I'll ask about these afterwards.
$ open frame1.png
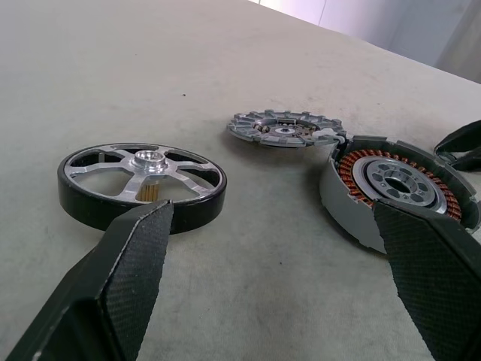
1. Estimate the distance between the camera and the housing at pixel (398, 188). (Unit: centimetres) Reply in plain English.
Along the camera's viewing axis, the housing at pixel (398, 188) is 19.5cm out.
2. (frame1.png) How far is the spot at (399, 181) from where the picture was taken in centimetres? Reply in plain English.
Looking through the camera, the spot at (399, 181) is about 19.4cm away.
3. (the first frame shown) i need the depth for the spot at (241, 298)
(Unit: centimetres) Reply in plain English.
The depth of the spot at (241, 298) is 13.4cm.
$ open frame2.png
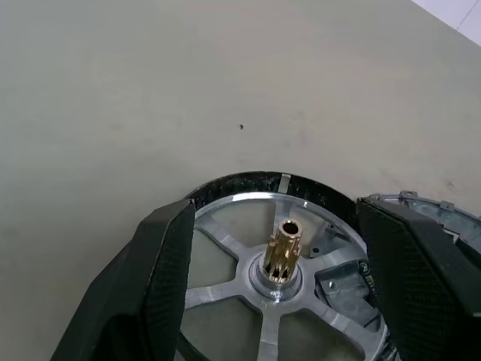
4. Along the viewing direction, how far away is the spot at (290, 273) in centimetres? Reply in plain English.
The z-distance from the camera to the spot at (290, 273) is 12.4cm.
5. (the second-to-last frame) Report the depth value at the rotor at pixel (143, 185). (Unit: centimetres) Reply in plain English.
Measured from the camera, the rotor at pixel (143, 185) is 15.2cm away.
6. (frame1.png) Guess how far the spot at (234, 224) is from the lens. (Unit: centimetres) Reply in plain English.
The depth of the spot at (234, 224) is 16.8cm.
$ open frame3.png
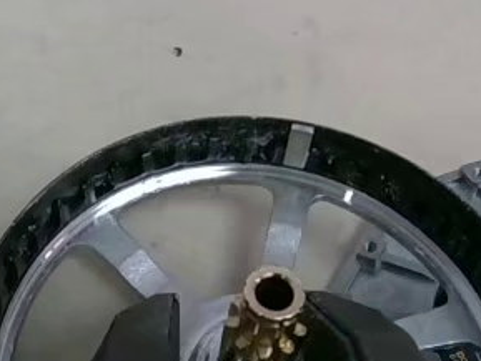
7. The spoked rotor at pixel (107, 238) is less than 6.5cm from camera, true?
no
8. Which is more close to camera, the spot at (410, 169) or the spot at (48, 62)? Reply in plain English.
Of the spot at (48, 62) and the spot at (410, 169), the one nearer the lens is the spot at (410, 169).
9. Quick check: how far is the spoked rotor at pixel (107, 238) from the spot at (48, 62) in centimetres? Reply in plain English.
Between the spoked rotor at pixel (107, 238) and the spot at (48, 62), the distance is 6.3cm.
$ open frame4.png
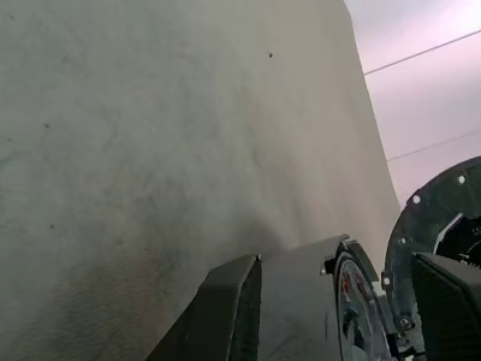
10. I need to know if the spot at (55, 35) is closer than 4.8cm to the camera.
no
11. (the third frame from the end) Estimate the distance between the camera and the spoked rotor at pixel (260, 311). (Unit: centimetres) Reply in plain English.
The spoked rotor at pixel (260, 311) sits 12.0cm from the camera.
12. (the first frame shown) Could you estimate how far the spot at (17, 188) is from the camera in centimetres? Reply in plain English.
The estimated depth of the spot at (17, 188) from the camera is 16.0cm.
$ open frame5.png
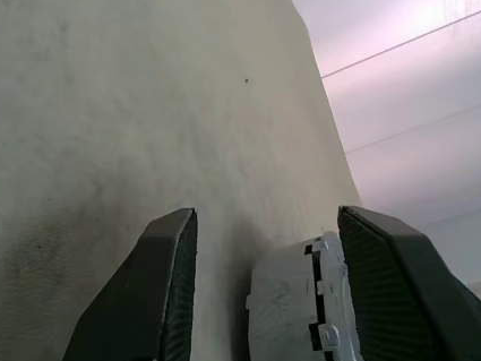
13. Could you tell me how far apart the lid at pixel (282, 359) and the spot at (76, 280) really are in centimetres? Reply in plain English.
The segment joining the lid at pixel (282, 359) and the spot at (76, 280) has a length of 8.4cm.
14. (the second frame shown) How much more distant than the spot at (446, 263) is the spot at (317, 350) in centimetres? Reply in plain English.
The distance from the camera to the spot at (317, 350) exceeds that to the spot at (446, 263) by 5.4cm.
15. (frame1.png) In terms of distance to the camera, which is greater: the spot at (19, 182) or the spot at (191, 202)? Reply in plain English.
Depth comparison of the spot at (19, 182) and the spot at (191, 202): the farther is the spot at (19, 182).
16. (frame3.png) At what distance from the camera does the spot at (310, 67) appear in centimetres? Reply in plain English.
The distance from the camera to the spot at (310, 67) is 18.4cm.
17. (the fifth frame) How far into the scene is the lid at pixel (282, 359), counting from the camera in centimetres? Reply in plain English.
From where the picture was taken, the lid at pixel (282, 359) is about 14.8cm away.
